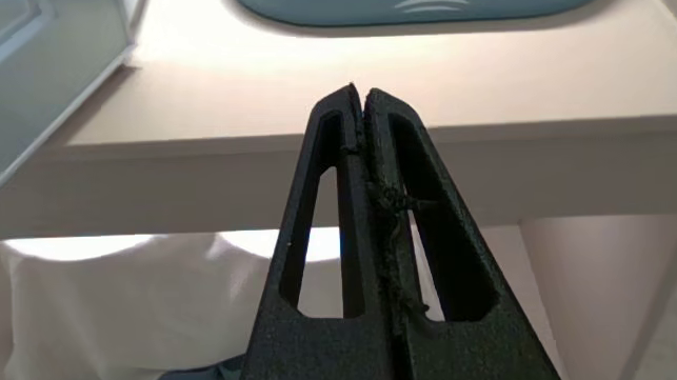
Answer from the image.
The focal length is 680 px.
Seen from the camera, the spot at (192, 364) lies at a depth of 0.815 m.
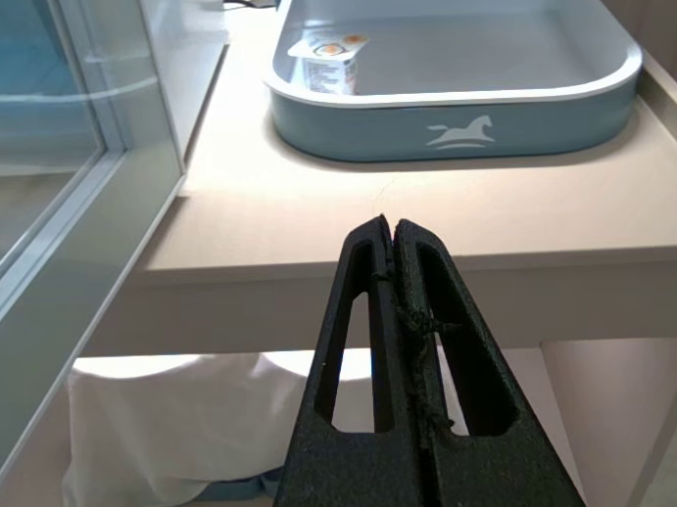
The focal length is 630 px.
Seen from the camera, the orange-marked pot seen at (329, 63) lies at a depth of 0.585 m.
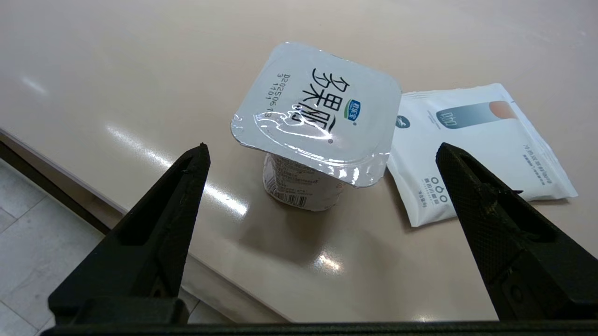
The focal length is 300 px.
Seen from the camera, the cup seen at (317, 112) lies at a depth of 0.120 m.
